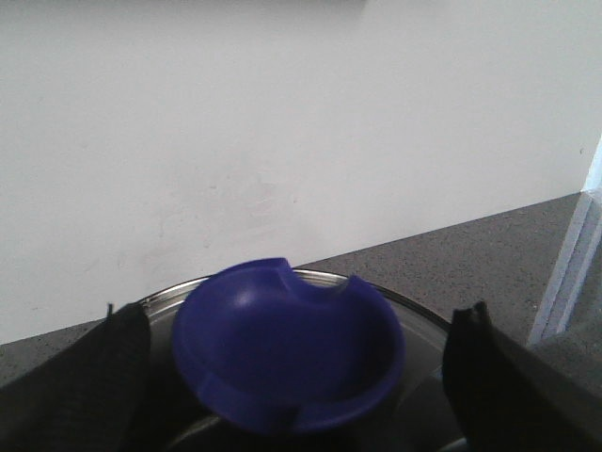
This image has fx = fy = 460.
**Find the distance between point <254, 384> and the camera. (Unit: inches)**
~4.7 inches.

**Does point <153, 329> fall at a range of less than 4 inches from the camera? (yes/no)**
No.

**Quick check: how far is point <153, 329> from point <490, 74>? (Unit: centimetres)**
~43.4 centimetres.

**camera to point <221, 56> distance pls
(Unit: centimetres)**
~34.9 centimetres.

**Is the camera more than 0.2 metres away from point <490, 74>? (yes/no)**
Yes.

